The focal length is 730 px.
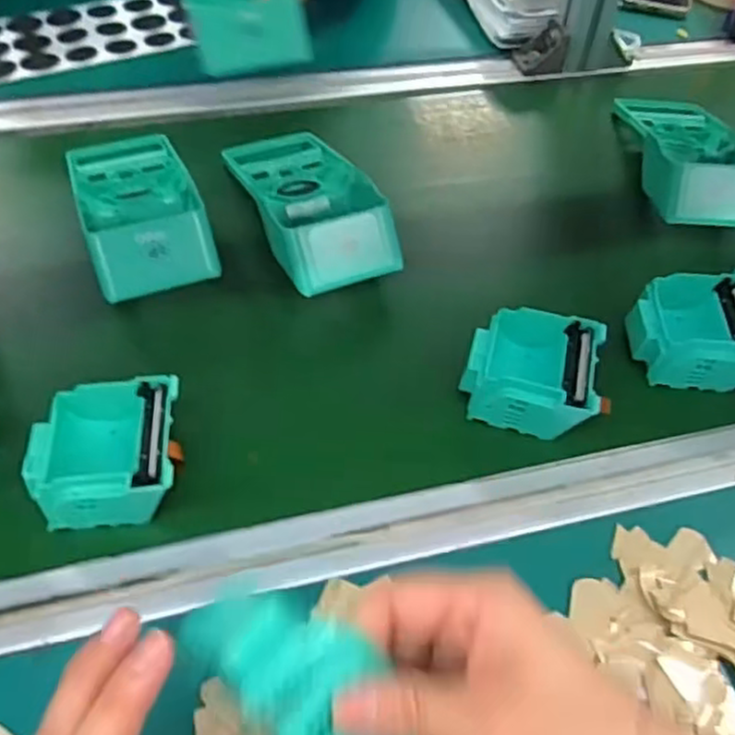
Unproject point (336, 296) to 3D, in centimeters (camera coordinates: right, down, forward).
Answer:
(-2.2, -5.0, 51.2)

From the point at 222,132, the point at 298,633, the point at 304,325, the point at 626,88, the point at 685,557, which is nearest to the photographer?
the point at 298,633

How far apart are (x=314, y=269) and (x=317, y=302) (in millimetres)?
28

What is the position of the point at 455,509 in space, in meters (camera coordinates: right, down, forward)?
(0.051, 0.082, 0.420)

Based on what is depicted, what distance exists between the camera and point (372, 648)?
243 millimetres

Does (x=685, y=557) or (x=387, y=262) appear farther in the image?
(x=387, y=262)

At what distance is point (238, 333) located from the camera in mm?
492

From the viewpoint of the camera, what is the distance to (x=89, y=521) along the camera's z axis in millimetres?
403

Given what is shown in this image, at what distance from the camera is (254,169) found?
0.577m

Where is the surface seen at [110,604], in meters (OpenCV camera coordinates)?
(-0.130, 0.120, 0.375)

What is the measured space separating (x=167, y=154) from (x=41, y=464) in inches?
11.31

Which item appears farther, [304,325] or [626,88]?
[626,88]

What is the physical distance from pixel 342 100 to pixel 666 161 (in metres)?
0.297

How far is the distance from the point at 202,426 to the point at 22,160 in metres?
0.322

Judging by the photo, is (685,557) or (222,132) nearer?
(685,557)

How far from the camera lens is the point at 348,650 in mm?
240

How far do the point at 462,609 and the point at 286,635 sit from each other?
0.058m

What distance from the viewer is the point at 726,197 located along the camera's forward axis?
1.793 ft

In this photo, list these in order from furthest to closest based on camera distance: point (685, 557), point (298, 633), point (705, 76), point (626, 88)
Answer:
point (705, 76) → point (626, 88) → point (685, 557) → point (298, 633)

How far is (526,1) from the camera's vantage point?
2.263ft

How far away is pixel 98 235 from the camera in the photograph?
47.2 centimetres

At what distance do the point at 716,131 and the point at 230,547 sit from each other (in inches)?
20.98

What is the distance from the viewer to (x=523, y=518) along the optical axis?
0.418 metres
